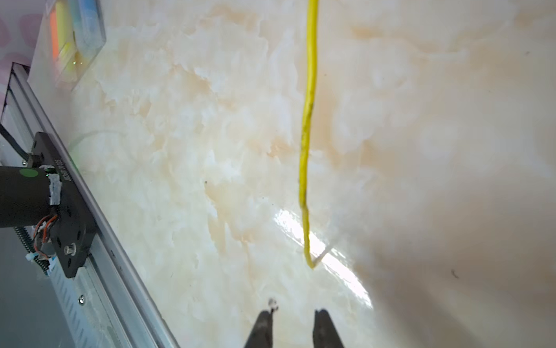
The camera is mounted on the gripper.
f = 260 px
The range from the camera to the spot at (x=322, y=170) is fourteen centimetres.
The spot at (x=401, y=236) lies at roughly twelve centimetres from the camera.
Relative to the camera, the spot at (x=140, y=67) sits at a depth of twenty-five centimetres.
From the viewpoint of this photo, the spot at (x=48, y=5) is thirty-five centimetres away.
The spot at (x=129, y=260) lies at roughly twenty-five centimetres from the camera.
